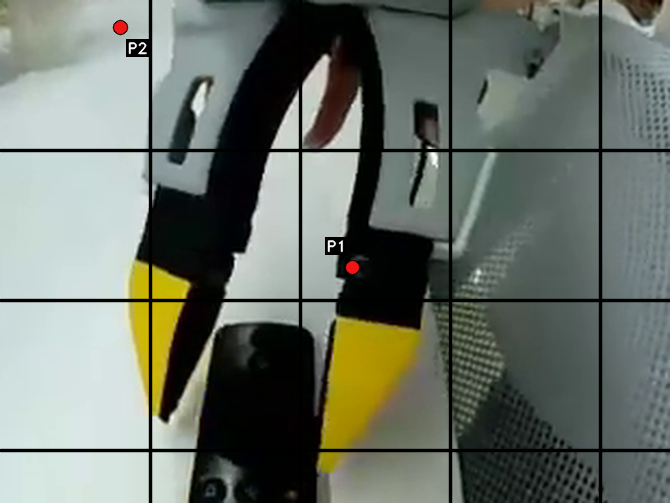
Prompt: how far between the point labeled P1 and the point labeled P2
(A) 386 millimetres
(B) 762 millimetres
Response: B

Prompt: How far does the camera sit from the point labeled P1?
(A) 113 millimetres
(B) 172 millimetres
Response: A

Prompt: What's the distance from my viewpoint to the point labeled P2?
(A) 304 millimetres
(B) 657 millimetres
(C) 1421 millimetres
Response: B

